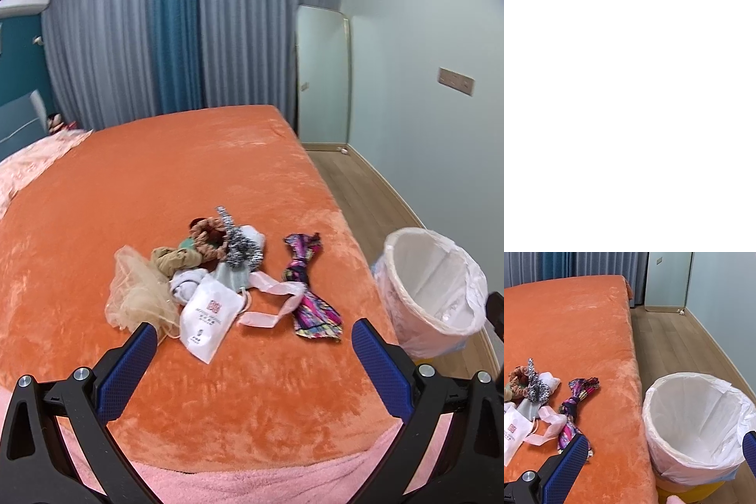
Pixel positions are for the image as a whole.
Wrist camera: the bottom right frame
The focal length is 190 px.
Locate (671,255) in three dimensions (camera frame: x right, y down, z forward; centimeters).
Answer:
(40.7, -138.9, 181.1)

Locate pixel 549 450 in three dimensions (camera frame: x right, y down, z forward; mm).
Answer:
(-159, 133, 325)

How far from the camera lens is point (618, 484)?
28.3 centimetres

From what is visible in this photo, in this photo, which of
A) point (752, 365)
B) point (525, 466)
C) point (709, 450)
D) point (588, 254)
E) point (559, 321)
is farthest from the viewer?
point (588, 254)

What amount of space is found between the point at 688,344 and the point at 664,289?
2.922 feet

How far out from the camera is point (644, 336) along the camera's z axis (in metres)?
1.66

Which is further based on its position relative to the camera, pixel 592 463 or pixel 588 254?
pixel 588 254

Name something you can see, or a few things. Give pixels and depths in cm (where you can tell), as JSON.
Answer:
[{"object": "tall mirror", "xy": [669, 254]}, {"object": "lined bin", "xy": [700, 421], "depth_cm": 52.0}]

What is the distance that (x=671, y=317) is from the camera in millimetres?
2036

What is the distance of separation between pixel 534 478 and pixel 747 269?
57.10 inches

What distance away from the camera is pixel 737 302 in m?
1.15

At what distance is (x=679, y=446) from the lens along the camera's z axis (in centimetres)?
52.5

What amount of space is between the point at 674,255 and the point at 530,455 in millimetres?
2242

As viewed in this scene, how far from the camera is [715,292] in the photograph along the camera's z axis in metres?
1.45

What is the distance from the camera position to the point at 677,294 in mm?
2099

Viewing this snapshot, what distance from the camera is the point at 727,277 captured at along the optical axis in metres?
1.22

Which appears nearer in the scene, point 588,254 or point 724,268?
point 724,268

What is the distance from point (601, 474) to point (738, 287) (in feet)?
4.65
